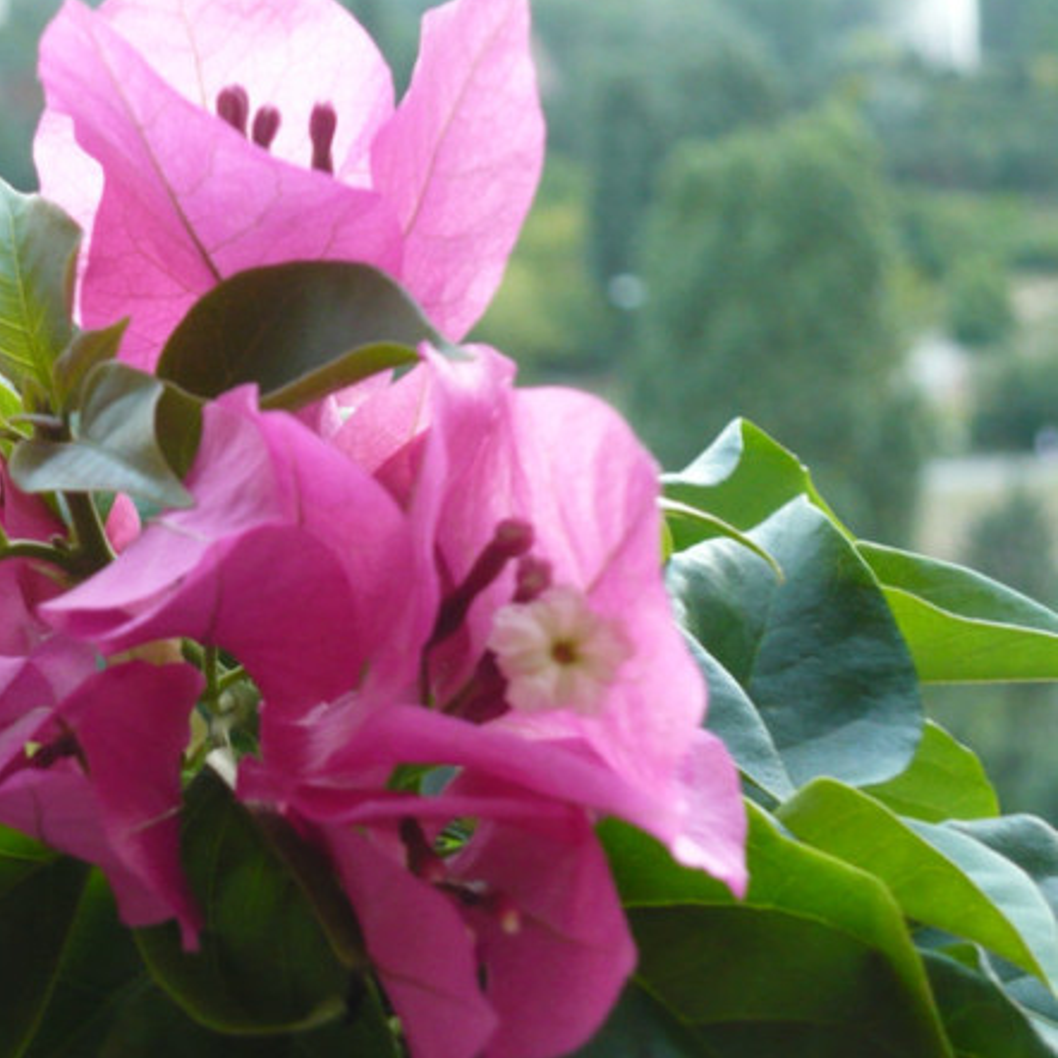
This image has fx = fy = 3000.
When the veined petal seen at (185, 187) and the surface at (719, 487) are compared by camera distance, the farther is the surface at (719, 487).
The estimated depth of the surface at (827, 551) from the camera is 14.2 in.
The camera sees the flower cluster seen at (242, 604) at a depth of 11.8 in.
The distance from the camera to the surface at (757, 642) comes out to 14.1 in.
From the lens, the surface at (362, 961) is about 11.7 in away.
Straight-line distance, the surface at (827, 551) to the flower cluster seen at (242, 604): 3.7 in.
